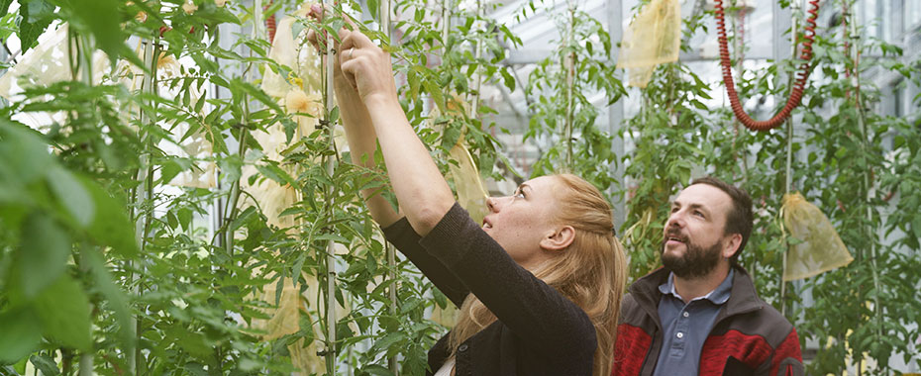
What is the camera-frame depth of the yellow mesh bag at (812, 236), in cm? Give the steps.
Edges: (796, 191), (796, 280)
Real span across the view ~ 32.8 cm
Span in pixels = 280 - 191 = 89 px
Focal length ~ 780 px
Distance from the camera = focal length * real span / span in pixels = 780 * 32.8 / 89 = 287.5 cm
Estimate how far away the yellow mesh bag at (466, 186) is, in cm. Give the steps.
Edges: (452, 147), (483, 220)
Real span across the view ~ 19.3 cm
Span in pixels = sqrt((483 - 452)**2 + (220 - 147)**2) = 79 px
Distance from the camera = focal length * real span / span in pixels = 780 * 19.3 / 79 = 190.6 cm
